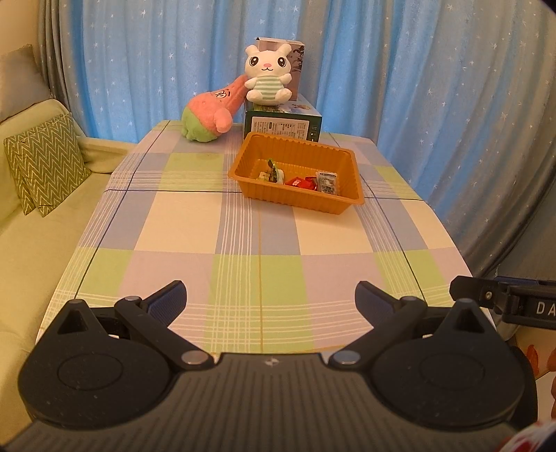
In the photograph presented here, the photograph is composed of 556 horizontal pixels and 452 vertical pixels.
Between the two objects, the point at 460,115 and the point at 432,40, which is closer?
the point at 432,40

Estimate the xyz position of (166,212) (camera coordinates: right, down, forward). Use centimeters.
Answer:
(-20.8, -1.5, 48.9)

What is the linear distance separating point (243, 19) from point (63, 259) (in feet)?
3.581

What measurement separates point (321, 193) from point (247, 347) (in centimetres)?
30.7

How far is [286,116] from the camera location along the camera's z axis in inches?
25.04

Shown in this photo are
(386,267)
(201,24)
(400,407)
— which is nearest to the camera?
(400,407)

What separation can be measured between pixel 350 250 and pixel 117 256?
422mm

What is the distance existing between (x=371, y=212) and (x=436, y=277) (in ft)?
0.701

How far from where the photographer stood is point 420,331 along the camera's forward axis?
3.09 inches

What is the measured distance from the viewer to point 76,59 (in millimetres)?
867

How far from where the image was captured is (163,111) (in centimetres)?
105.6

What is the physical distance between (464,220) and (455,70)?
29.56 inches

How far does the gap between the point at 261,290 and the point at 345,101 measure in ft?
2.807

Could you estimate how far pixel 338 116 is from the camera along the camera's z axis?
0.973 meters

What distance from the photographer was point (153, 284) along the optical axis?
36.4 cm

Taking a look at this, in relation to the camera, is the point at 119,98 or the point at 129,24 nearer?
the point at 129,24

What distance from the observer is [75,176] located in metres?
1.004

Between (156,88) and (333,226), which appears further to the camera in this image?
(156,88)

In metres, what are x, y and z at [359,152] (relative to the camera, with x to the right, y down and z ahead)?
(0.296, -0.226, 0.810)

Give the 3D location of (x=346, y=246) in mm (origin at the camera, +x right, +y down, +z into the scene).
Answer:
(144, 50, 478)

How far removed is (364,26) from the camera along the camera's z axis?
0.699 meters

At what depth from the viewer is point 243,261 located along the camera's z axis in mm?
424

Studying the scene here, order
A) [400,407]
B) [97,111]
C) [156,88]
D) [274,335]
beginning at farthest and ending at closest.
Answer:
[97,111] > [156,88] > [274,335] > [400,407]
